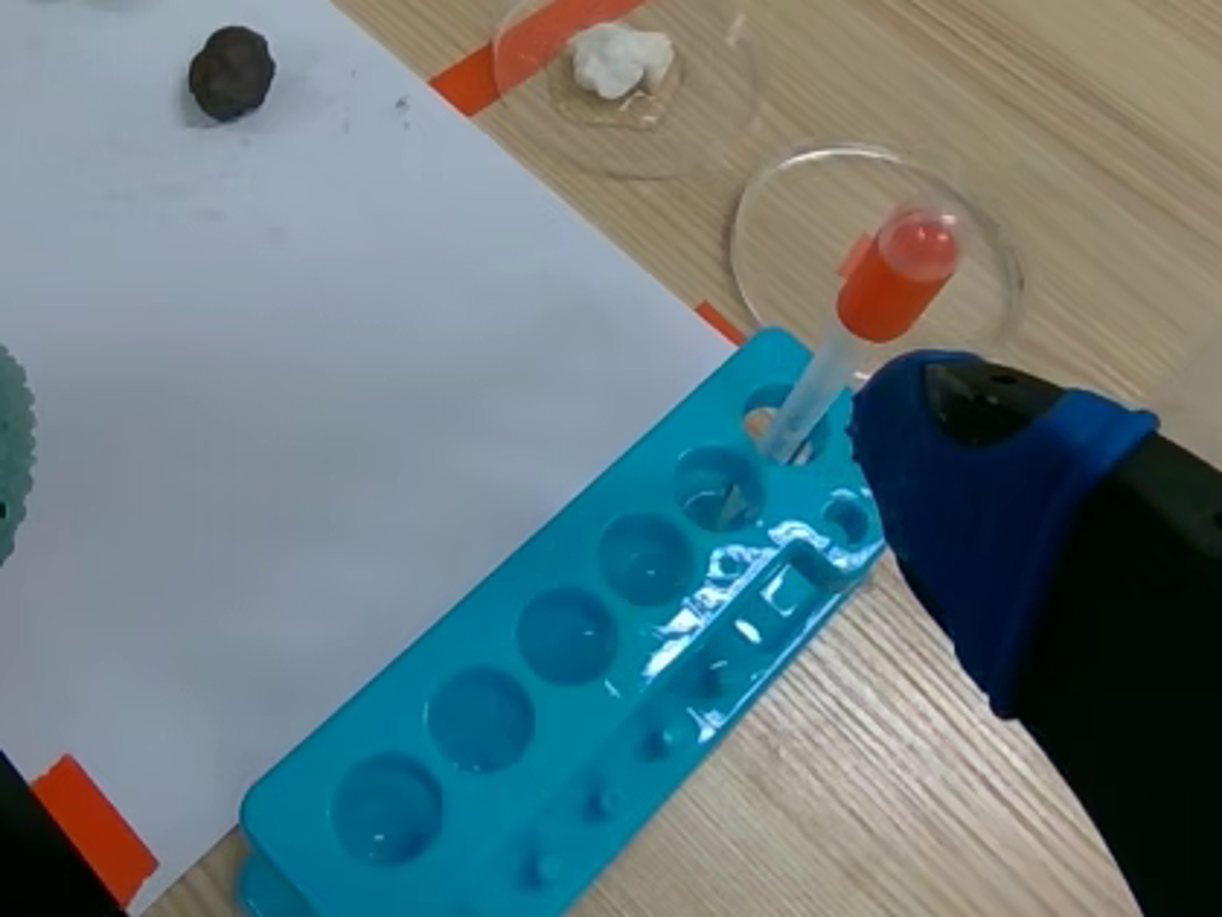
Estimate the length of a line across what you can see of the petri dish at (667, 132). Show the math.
Real size ≈ 9.0 cm
Edges: (496, 75), (757, 75)
Size in the image = 757 − 496 = 261 px
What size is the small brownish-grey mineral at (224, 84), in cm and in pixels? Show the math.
Real size ≈ 2.8 cm
Edges: (204, 112), (260, 37)
Size in the image = √((260 − 204)² + (112 − 37)²) = 94 px
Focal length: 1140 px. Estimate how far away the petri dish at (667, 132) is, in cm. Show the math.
Depth = focal length × real size ÷ size in the image = 1140 × 9.0 ÷ 261 = 39.3 cm
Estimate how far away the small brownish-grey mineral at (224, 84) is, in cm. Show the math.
Depth = focal length × real size ÷ size in the image = 1140 × 2.8 ÷ 94 = 34.0 cm
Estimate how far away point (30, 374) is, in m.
0.303
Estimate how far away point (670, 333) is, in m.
0.335
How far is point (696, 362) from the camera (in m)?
0.331
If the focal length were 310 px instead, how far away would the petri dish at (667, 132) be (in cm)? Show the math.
Depth = focal length × real size ÷ size in the image = 310 × 9.0 ÷ 261 = 10.7 cm
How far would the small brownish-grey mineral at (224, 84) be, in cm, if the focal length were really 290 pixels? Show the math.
Depth = focal length × real size ÷ size in the image = 290 × 2.8 ÷ 94 = 8.6 cm
